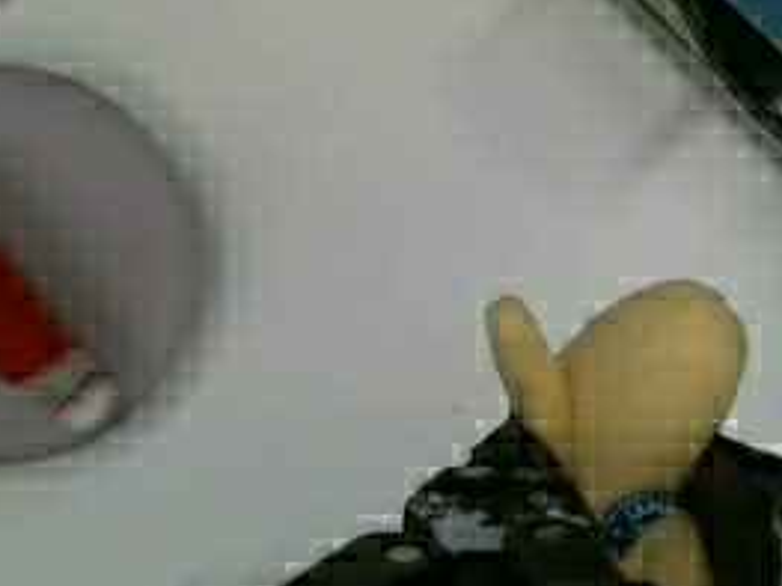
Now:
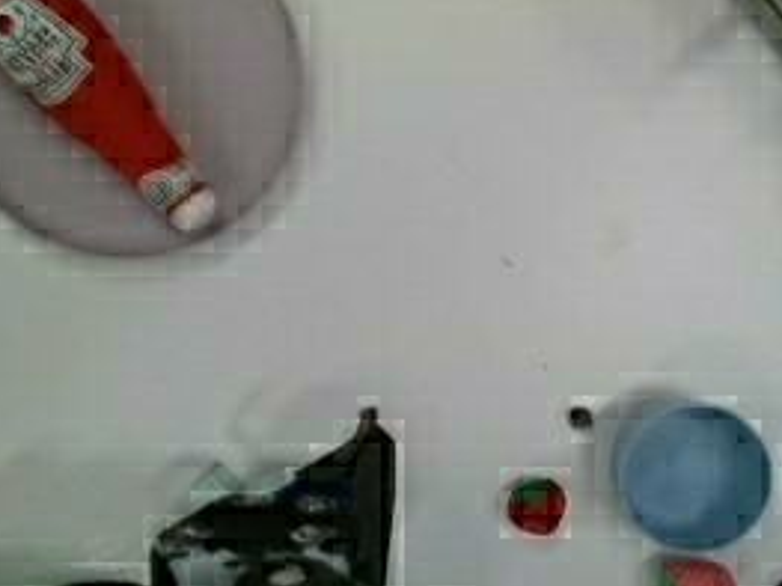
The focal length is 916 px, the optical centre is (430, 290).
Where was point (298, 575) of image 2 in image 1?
on the gripper
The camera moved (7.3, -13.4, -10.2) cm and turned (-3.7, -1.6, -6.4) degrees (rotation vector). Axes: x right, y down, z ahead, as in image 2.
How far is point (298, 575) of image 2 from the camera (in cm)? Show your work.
Same point in image 1: it moves with the camera, so can't triangulate
Estimated depth ~ 10.2 cm
